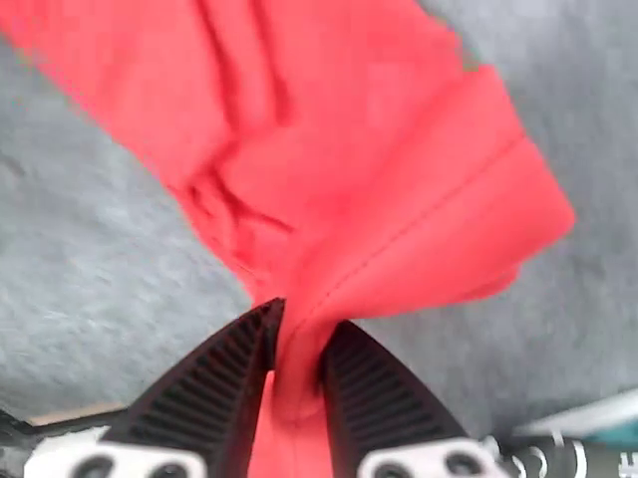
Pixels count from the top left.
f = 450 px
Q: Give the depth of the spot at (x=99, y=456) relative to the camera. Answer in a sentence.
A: The distance between the lens and the spot at (x=99, y=456) is 7.1 cm.
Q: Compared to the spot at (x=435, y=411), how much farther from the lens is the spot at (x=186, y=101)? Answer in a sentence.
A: Relative to the camera, the spot at (x=186, y=101) is deeper than the spot at (x=435, y=411) by 10.0 cm.
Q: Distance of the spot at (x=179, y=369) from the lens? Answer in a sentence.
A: The range from the camera to the spot at (x=179, y=369) is 9.7 cm.
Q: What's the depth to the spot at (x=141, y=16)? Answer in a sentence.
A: The estimated depth of the spot at (x=141, y=16) from the camera is 17.9 cm.
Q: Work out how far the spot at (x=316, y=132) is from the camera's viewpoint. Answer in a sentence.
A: The z-distance from the camera to the spot at (x=316, y=132) is 19.7 cm.
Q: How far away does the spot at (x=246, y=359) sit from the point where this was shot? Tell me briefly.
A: The camera depth at the spot at (x=246, y=359) is 10.5 cm.
